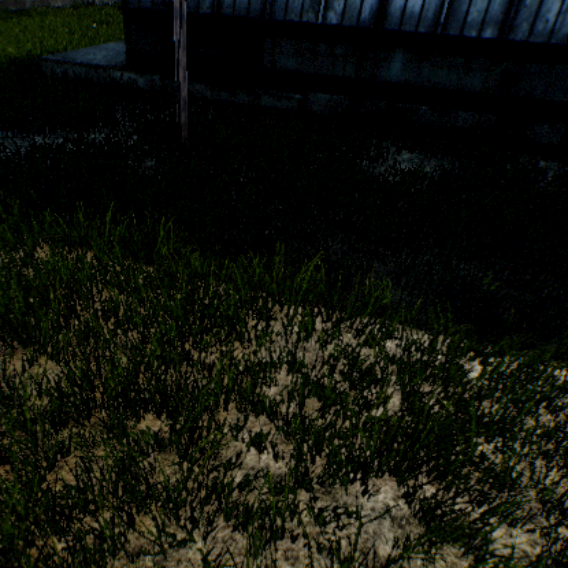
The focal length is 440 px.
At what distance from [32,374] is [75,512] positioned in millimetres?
1713

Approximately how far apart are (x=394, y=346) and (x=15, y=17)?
30.8 metres

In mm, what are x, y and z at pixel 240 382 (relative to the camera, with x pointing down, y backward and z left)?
(937, -4023, 430)

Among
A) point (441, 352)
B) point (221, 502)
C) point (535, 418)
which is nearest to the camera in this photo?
point (221, 502)

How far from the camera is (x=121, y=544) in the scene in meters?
2.89

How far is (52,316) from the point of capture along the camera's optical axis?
450 centimetres

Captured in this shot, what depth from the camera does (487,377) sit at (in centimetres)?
482

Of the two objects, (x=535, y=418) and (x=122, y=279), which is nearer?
(x=535, y=418)

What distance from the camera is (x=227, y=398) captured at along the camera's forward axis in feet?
13.1

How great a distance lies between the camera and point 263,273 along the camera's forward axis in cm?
563

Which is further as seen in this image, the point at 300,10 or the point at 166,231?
the point at 300,10

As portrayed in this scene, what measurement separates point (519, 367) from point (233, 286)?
125 inches

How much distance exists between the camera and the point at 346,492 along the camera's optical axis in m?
3.49

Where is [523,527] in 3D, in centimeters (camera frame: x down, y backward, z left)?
(191, -354, -184)

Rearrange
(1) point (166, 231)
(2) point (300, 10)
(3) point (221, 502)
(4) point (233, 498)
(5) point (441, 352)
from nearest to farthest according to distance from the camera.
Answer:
(3) point (221, 502) → (4) point (233, 498) → (5) point (441, 352) → (1) point (166, 231) → (2) point (300, 10)

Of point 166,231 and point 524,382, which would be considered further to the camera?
point 166,231

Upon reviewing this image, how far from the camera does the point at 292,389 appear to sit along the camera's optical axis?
4.05m

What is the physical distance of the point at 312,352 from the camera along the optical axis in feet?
16.0

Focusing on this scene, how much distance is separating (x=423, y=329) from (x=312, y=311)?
1.35m

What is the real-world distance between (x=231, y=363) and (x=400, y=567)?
224 cm

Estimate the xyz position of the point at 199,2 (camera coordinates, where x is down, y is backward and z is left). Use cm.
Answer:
(-766, -1232, 242)

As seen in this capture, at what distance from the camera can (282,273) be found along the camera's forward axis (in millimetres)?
5556

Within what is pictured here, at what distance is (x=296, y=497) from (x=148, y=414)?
1600 mm
